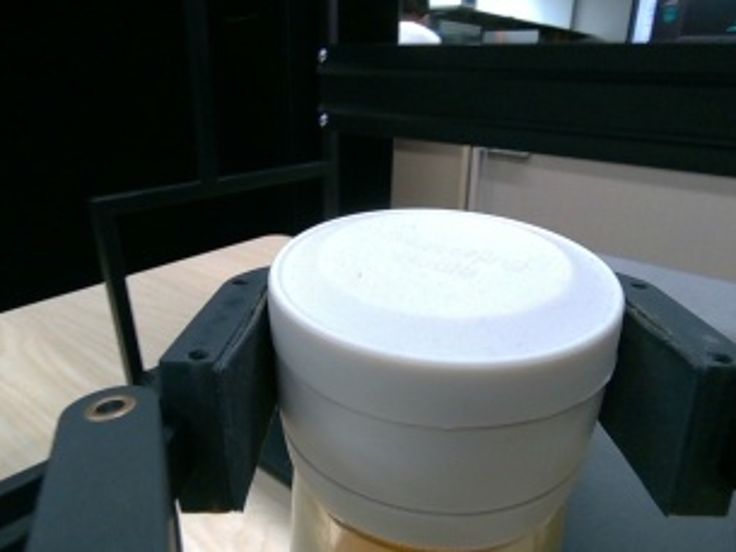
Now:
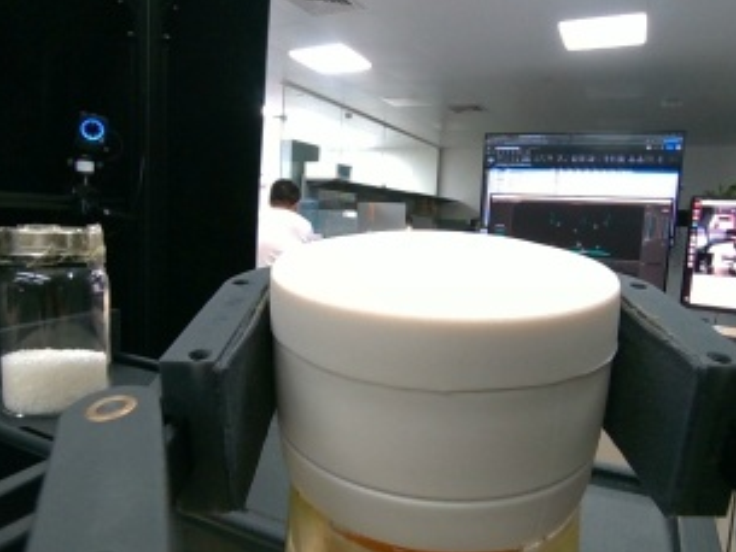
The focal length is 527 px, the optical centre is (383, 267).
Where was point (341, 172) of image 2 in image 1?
out of view
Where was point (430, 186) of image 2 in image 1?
[565, 15]
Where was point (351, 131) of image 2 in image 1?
out of view
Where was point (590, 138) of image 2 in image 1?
out of view
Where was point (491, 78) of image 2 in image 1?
out of view
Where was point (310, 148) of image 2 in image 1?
out of view
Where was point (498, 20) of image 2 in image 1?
out of view
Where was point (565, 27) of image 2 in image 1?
out of view
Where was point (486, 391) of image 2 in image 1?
moved
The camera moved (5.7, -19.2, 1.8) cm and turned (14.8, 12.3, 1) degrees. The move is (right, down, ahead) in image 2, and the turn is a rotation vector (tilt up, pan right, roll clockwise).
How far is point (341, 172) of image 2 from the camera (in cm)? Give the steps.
Match in image 1: out of view, so can't triangulate
Depth by eye: about 530.7 cm
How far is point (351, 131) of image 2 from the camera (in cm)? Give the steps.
Match in image 1: out of view, so can't triangulate
Depth by eye: about 542.0 cm
